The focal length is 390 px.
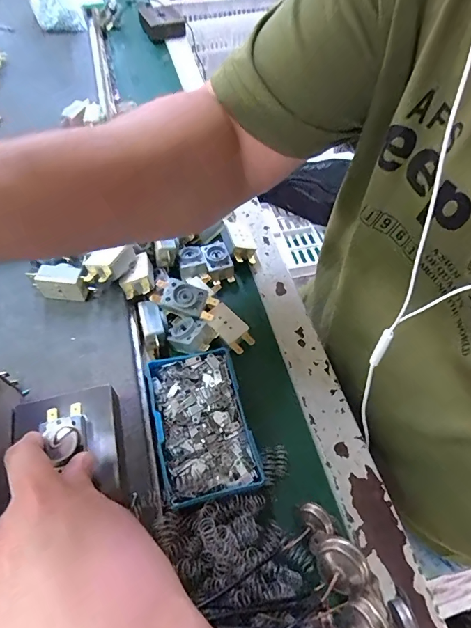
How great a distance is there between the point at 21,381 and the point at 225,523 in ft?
0.616

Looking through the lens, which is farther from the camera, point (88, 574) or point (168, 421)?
point (168, 421)

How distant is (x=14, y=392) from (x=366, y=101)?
310 mm

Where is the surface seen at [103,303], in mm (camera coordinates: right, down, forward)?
(-117, -10, 346)

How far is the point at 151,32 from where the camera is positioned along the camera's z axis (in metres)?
0.691

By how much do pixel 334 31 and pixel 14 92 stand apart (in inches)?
19.31

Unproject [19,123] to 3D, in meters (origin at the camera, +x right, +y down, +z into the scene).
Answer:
(-0.284, -0.250, 0.511)

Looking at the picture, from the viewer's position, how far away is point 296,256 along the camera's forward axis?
715 millimetres

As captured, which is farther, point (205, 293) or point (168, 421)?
point (205, 293)

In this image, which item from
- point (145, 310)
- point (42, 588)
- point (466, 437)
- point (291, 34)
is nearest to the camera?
point (42, 588)

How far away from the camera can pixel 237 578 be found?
0.242m

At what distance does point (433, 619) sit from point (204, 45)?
133.0cm

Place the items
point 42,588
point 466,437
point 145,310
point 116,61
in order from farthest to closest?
point 116,61 > point 145,310 > point 466,437 > point 42,588

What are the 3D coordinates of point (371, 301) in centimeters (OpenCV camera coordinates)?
(11.1, -1.0, 31.8)

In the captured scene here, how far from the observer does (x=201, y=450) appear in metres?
0.294

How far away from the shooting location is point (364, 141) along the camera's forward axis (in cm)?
28.2

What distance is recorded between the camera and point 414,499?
0.334 metres

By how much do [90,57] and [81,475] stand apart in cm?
66.5

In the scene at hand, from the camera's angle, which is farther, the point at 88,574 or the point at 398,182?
the point at 398,182

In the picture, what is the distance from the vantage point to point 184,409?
0.311m

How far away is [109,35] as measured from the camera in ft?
2.371

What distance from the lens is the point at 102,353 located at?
322 millimetres

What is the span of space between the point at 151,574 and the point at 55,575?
0.119ft
